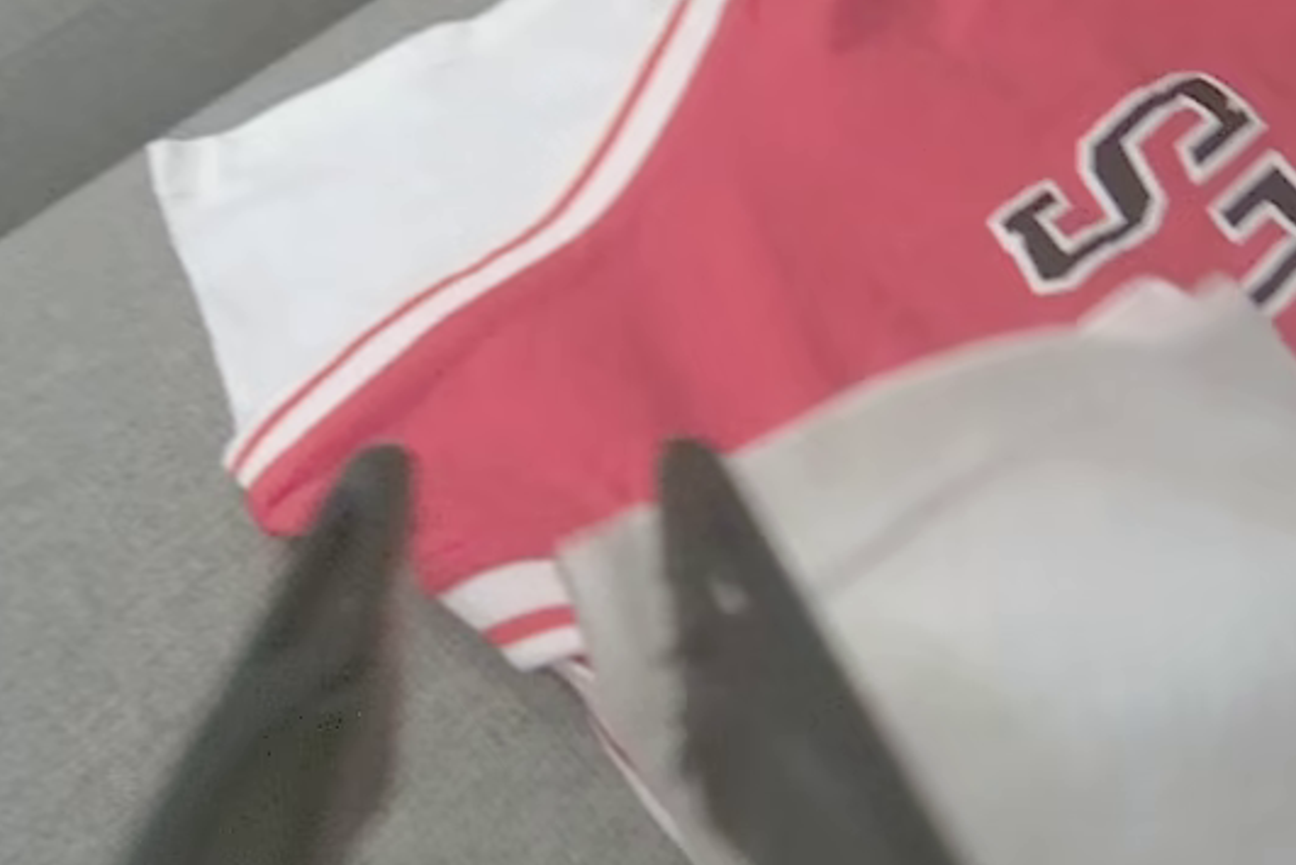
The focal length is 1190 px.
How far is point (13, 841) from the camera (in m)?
0.193
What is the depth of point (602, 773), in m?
0.181
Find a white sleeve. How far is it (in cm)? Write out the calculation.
Location: (330, 208)
Opposite edges: (194, 291), (626, 94)
Apparent size = √((626 − 194)² + (291 − 94)²) = 475 px
True size ≈ 10.9 cm
Depth = focal length × true size ÷ apparent size = 1190 × 10.9 ÷ 475 = 27.3 cm
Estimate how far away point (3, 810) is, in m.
0.197
